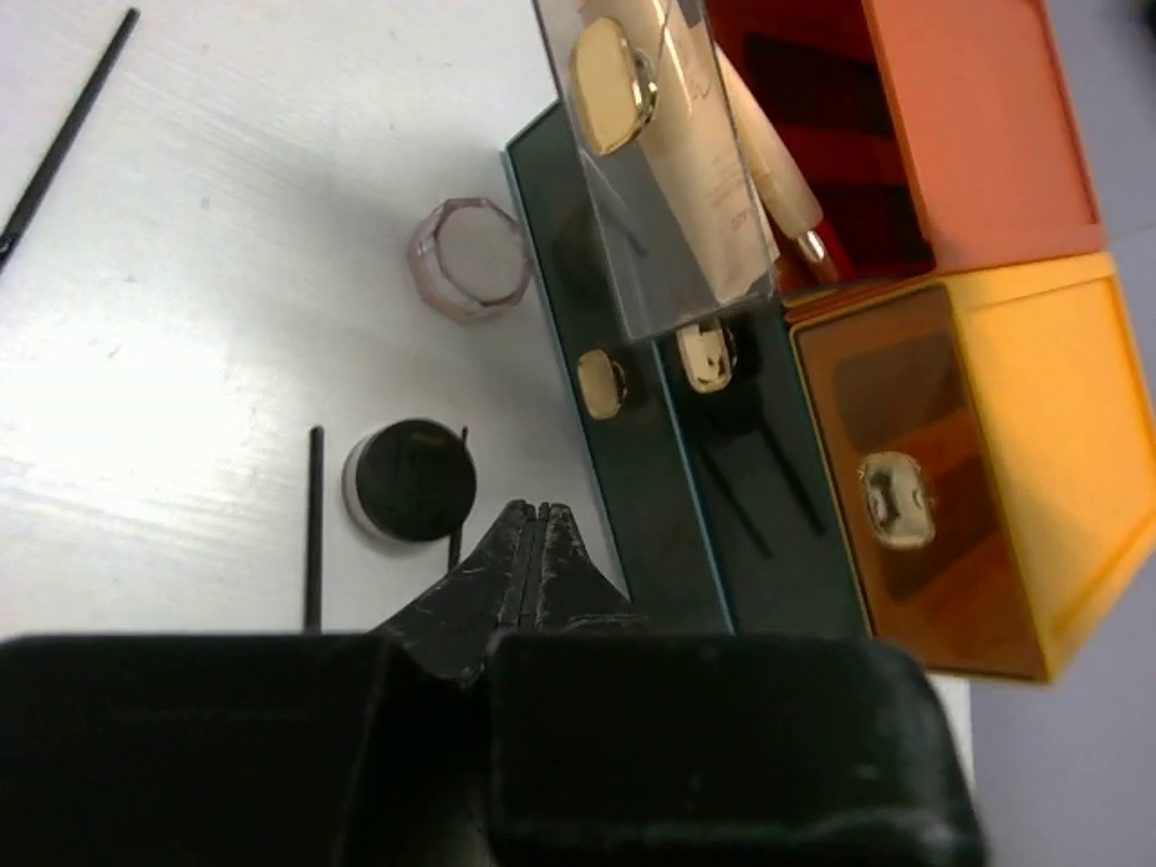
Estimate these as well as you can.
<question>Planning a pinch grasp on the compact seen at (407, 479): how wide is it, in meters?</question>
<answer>0.065 meters</answer>
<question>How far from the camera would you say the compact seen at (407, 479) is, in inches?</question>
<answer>13.5 inches</answer>
